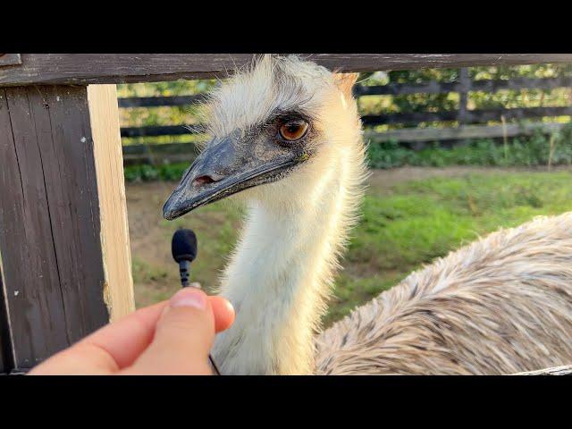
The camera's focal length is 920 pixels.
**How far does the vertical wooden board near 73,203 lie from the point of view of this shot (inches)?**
35.2 in

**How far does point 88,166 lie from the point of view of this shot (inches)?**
34.8 in

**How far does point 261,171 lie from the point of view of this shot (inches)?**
34.0 in

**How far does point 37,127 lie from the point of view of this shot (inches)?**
34.3 in

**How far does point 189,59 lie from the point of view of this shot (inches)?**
32.9 in

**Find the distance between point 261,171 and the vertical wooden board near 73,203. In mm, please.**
187 mm

